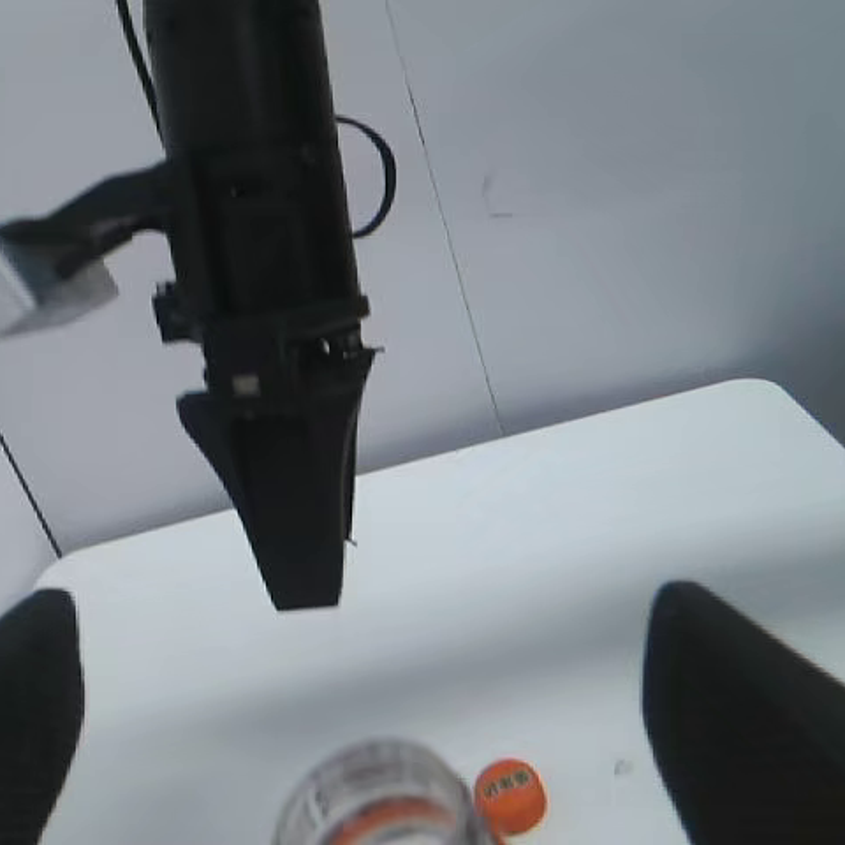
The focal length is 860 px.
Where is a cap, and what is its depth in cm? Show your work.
Position in the image: (506, 794)
Edge pixels: (482, 815), (541, 778)
Apparent size = sqrt((541 - 482)^2 + (815 - 778)^2) = 70 px
Actual size: about 2.9 cm
Distance = focal length * actual size / apparent size = 860 * 2.9 / 70 = 35.6 cm
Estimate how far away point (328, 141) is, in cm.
24.5
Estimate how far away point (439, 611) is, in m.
0.497
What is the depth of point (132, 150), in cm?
60.2
